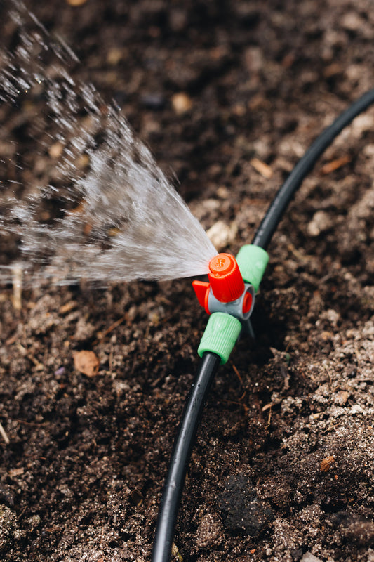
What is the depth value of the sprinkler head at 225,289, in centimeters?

19.8 cm

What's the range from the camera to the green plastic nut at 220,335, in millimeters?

203 mm

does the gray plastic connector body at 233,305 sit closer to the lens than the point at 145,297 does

Yes

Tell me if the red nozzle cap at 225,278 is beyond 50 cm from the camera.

No

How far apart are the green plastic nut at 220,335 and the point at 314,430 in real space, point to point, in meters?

0.057 m

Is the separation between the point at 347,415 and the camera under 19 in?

Yes

